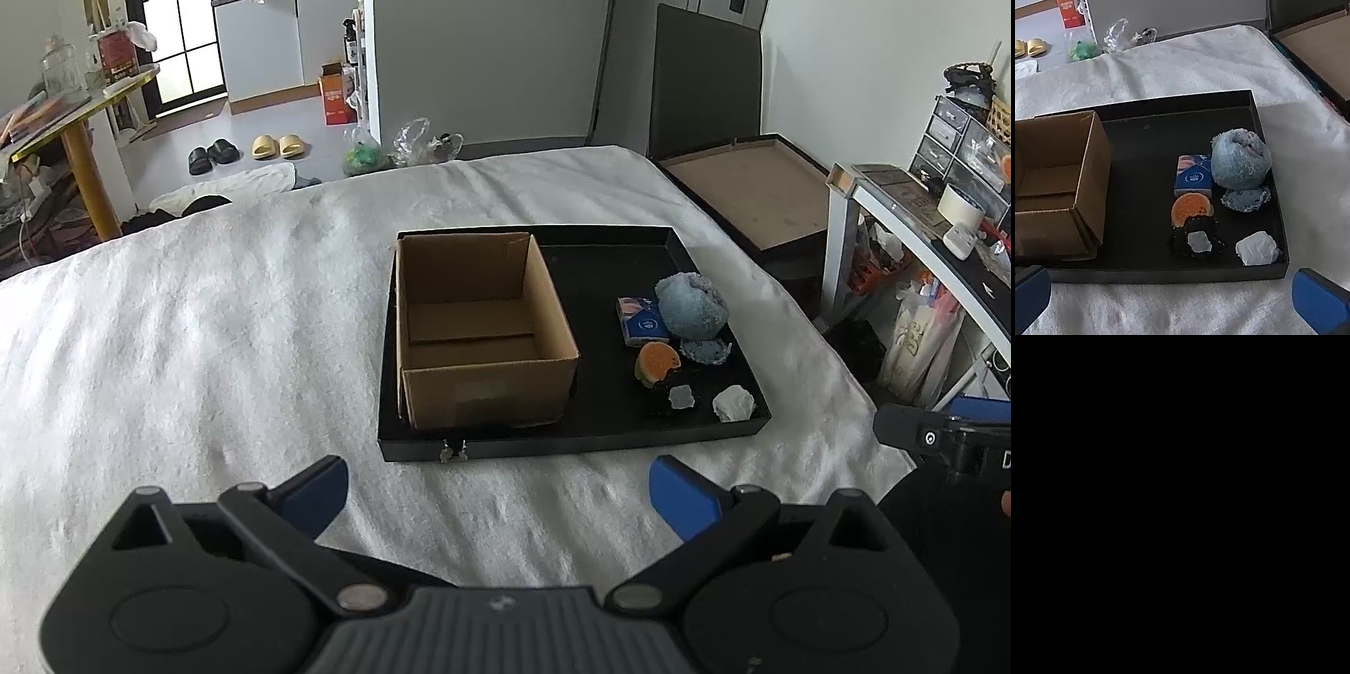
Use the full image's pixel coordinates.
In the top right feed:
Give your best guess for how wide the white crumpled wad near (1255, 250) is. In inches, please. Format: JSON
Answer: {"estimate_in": 1.7}
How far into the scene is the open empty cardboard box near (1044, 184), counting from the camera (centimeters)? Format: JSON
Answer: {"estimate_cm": 53.8}
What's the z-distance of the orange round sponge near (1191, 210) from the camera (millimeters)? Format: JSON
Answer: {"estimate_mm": 446}
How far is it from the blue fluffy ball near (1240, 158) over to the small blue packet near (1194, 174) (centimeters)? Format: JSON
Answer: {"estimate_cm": 7.5}
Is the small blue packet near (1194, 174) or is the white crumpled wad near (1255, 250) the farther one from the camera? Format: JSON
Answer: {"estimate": "small blue packet"}
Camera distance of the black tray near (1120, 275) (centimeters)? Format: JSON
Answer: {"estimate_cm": 40.3}
